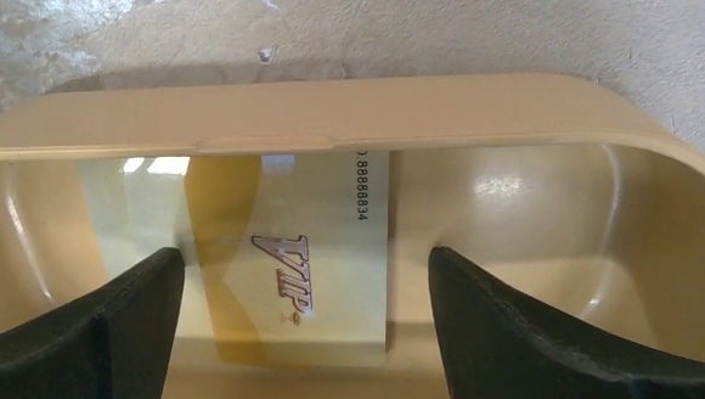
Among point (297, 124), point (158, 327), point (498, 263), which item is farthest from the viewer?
point (498, 263)

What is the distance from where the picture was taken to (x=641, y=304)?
0.141 metres

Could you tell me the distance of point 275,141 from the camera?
3.63 inches

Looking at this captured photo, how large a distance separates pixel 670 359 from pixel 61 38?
14.2cm

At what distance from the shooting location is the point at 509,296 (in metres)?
0.107

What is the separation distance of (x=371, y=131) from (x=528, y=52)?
0.058 meters

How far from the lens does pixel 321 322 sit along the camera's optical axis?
0.162m

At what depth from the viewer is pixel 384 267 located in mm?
151

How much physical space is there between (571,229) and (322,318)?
7.5 cm

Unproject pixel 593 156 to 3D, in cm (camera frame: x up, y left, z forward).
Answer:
(1.1, -6.0, 13.8)

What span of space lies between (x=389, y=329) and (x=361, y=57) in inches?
3.34

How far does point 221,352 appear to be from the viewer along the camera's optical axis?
16.8 cm

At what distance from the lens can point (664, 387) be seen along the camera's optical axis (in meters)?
0.053

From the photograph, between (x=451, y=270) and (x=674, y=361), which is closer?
(x=674, y=361)

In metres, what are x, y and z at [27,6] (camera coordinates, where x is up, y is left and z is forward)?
(0.048, 0.080, 0.123)

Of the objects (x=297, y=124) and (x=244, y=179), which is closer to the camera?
(x=297, y=124)

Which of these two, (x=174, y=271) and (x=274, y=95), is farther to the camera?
(x=174, y=271)

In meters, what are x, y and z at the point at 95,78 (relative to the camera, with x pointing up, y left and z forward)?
(0.032, 0.067, 0.132)

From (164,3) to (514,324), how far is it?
0.343 ft

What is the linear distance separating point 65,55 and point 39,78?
0.034 ft

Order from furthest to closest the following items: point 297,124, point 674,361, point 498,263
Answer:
point 498,263
point 297,124
point 674,361

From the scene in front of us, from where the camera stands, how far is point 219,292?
15.6cm

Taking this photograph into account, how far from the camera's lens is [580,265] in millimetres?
154
